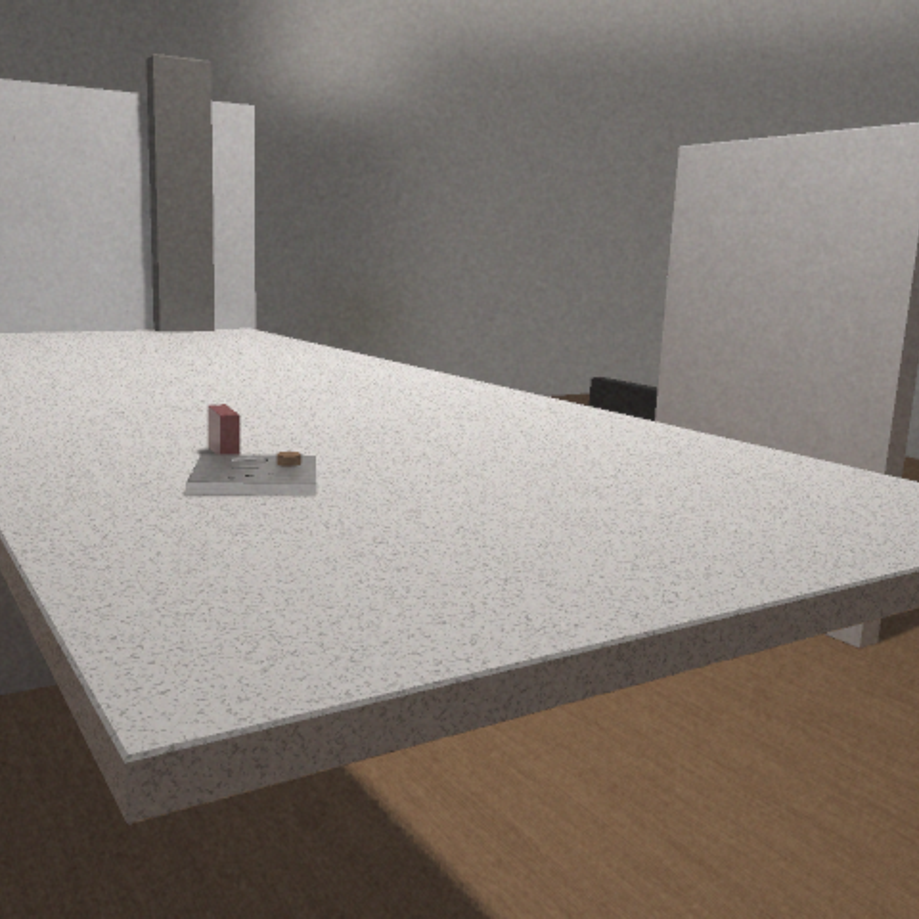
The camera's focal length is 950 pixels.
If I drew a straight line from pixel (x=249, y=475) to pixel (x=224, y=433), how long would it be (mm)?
101 mm.
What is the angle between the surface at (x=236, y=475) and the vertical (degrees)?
88 deg.
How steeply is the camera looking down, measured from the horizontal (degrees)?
12 deg.
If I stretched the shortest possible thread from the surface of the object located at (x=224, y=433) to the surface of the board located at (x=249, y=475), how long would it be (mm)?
18 mm.
